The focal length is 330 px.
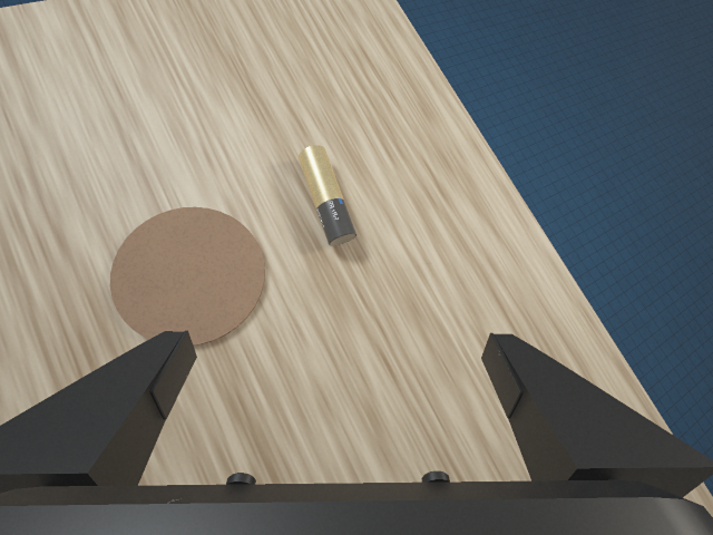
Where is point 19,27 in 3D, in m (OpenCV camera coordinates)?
(-0.243, -0.173, 0.235)

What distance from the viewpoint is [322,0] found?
294 mm

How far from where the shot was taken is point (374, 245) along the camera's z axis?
0.798 ft

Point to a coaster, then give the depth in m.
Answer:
(187, 274), 0.210 m

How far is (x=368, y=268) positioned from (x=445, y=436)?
4.91 inches

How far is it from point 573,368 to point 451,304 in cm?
10.6

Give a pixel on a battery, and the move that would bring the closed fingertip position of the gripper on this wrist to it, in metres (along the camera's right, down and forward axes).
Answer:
[326,195], offset (-0.015, -0.075, 0.116)

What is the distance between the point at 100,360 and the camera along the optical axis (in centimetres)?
19.2

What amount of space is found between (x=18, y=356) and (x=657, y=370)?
136.5 centimetres

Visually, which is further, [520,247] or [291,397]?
[520,247]

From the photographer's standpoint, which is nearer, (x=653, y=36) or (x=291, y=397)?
(x=291, y=397)

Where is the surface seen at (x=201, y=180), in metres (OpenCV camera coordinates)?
(-0.110, -0.062, 0.231)

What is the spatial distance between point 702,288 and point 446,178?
1352mm

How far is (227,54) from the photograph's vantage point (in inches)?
10.30

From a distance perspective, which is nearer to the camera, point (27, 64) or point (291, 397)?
point (291, 397)

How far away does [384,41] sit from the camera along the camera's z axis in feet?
0.97

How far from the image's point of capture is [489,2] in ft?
4.08

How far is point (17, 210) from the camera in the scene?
0.671ft

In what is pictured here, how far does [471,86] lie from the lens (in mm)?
1119
